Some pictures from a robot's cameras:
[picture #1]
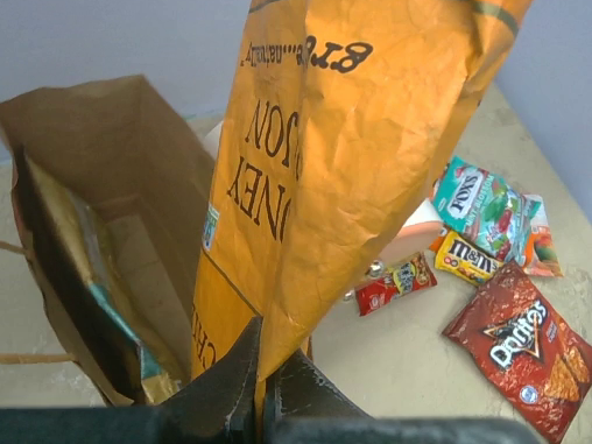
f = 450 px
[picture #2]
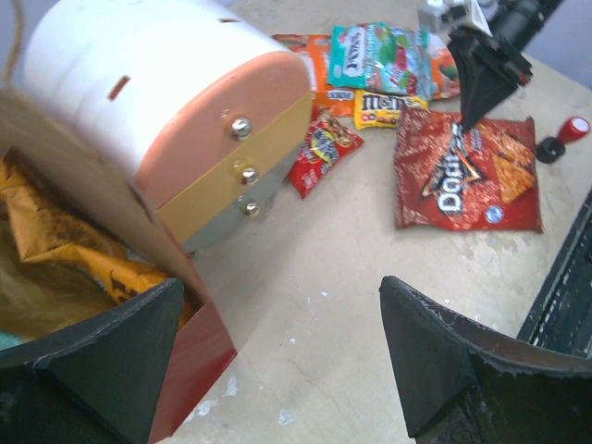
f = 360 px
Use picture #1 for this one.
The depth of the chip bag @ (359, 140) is 3.4 inches.
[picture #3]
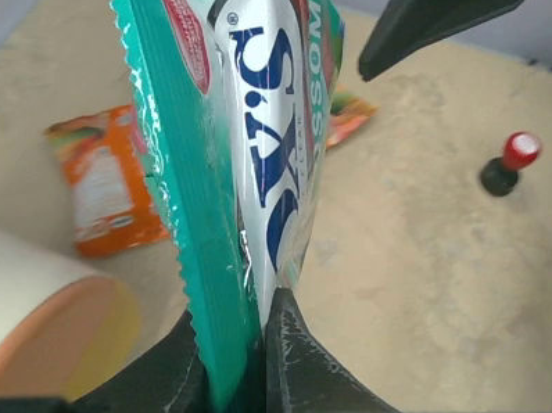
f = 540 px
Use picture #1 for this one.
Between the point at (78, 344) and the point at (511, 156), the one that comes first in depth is the point at (78, 344).
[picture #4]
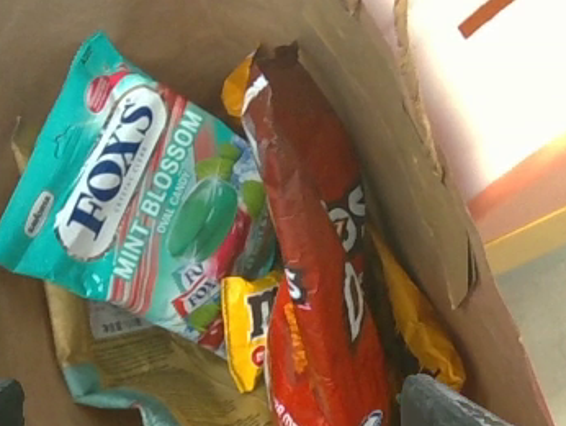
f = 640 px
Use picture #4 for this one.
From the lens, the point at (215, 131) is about 14.1 inches away.
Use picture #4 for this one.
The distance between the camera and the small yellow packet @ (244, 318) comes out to 14.2 inches.
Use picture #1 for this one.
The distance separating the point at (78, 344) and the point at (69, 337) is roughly 0.4 inches.
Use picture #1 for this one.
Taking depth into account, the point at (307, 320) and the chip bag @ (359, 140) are 1.4 inches apart.
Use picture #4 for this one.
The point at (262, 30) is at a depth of 14.0 inches.
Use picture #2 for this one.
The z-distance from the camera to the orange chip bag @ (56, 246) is 13.3 inches.
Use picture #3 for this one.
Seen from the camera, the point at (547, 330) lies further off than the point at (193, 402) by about 18.0 inches.
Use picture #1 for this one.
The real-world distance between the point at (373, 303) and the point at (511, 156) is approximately 18.0 inches.
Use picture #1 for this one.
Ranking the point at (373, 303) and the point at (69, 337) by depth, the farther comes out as the point at (373, 303).
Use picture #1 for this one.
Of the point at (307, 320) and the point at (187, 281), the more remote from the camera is the point at (187, 281).
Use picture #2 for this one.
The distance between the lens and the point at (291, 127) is 15.7 inches.
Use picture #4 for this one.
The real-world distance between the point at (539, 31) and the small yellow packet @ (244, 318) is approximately 8.1 inches.
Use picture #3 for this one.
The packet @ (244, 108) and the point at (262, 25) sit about 0.7 inches from each other.
